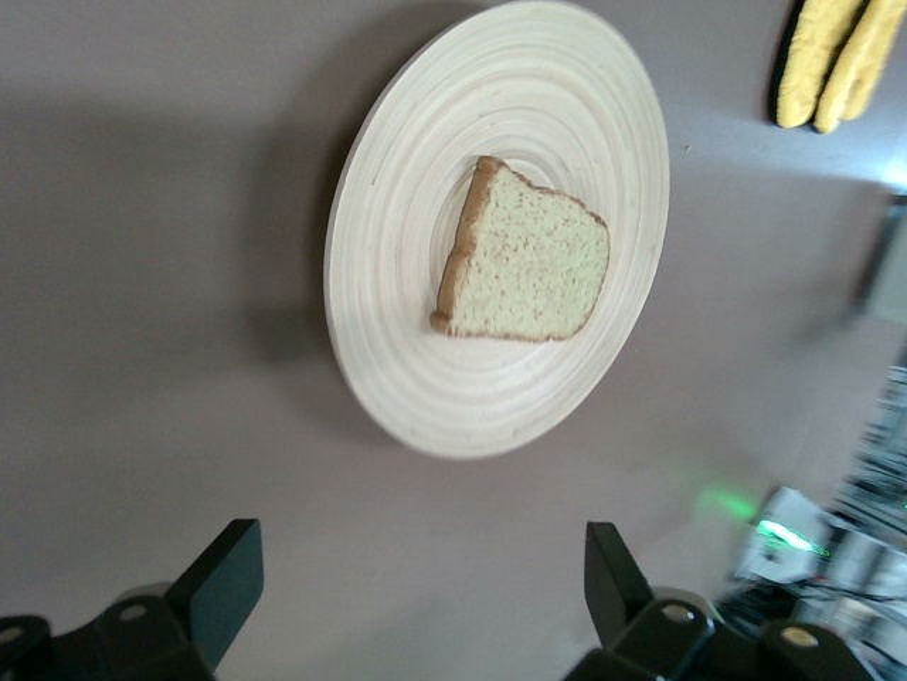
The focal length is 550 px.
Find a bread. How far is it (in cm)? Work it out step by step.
Position in the image: (527, 263)
Opposite edges: (505, 338), (550, 188)
Size in the image = √((550 - 505)² + (338 - 188)²) = 157 px
True size ≈ 11.0 cm
Distance from the camera = focal length · true size / size in the image = 550 · 11.0 / 157 = 38.5 cm
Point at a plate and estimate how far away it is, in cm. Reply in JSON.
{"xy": [536, 85], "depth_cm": 35.3}
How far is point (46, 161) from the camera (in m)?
0.229
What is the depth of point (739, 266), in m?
0.682
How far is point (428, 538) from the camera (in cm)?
48.2
